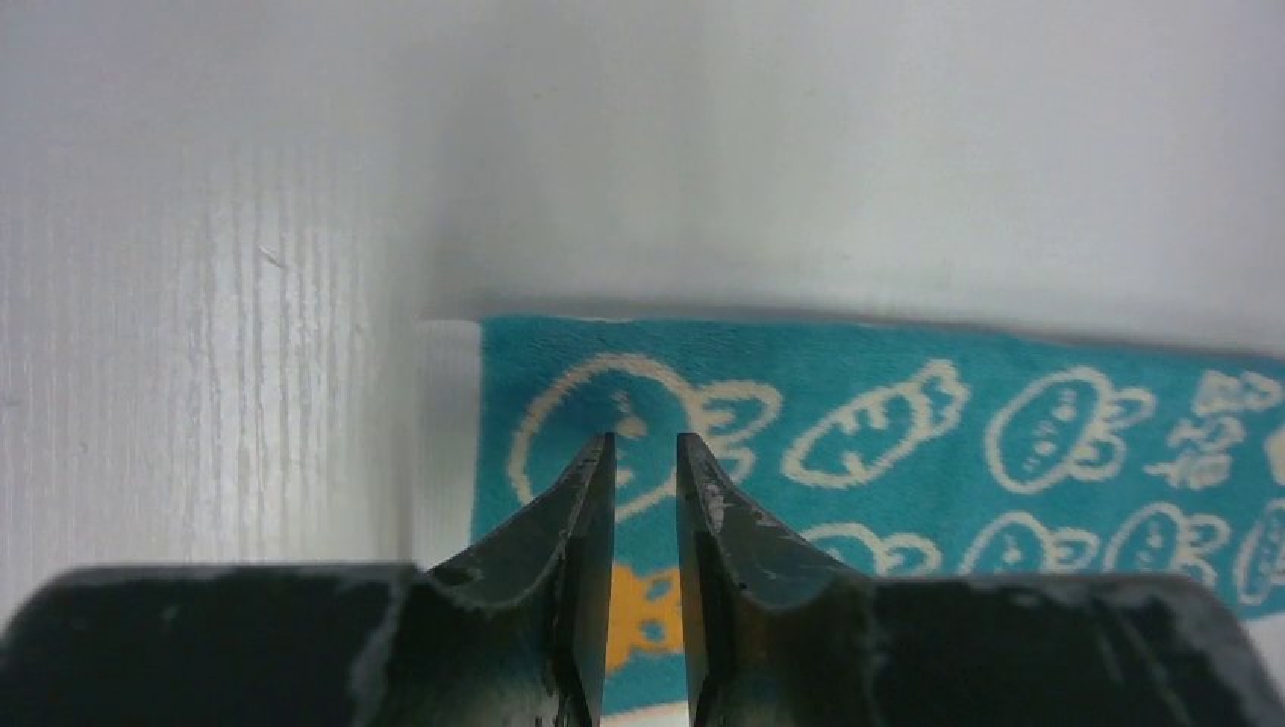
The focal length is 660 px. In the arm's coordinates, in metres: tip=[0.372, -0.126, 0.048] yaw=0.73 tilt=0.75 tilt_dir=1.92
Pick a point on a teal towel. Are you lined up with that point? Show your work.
Teal towel: at (956, 453)
Where the gripper would land if lowered straight down: (618, 422)
Gap right in the picture ≈ 0.112 m
Gap up in the picture ≈ -0.023 m
Picture right, in the arm's axes = (cos(yaw), sin(yaw)) = (cos(0.73), sin(0.73)) = (0.745, 0.667)
Picture up, in the arm's axes = (-sin(yaw), cos(yaw)) = (-0.667, 0.745)
Move = gap right * picture right + gap up * picture up = 0.112 * (0.745, 0.667) + (-0.023) * (-0.667, 0.745) = (0.099, 0.058) m
New position = tip + move = (0.372, -0.126) + (0.099, 0.058) = (0.471, -0.068) m
Distance to move = sqrt(0.099^2 + 0.058^2) = 0.115 m
Lined up (within 0.02 m)? 0.115 >= 0.02, so no
